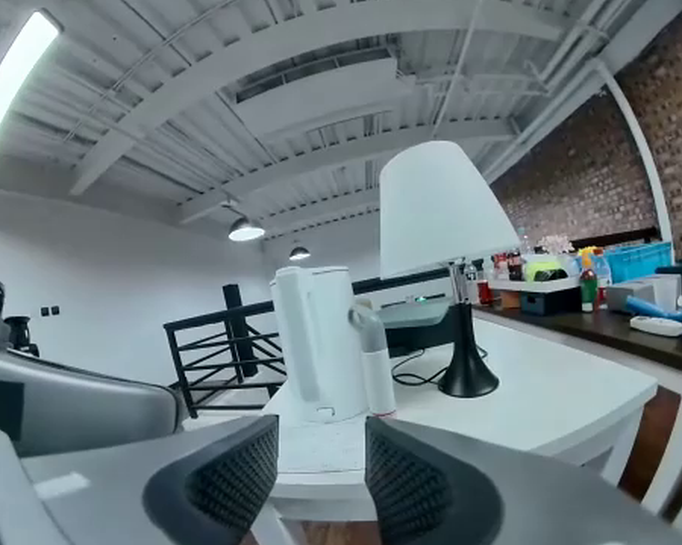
Tell me the distance from the viewpoint to pixel (123, 224).
=> 225 centimetres
Camera-to-pixel (312, 510) range?
=> 17 centimetres
how far is it pixel (296, 239) to pixel (125, 302)
=> 373 centimetres
How far off is pixel (296, 239) from whoever took this picture?
=> 530 centimetres
Which is the more faraway one, pixel (170, 221) or pixel (125, 302)?
=> pixel (170, 221)
Which is more close to camera, pixel (366, 194) or pixel (382, 120)?
=> pixel (382, 120)
Between pixel (312, 510) and pixel (366, 194), what's the distance?
=> 488 centimetres
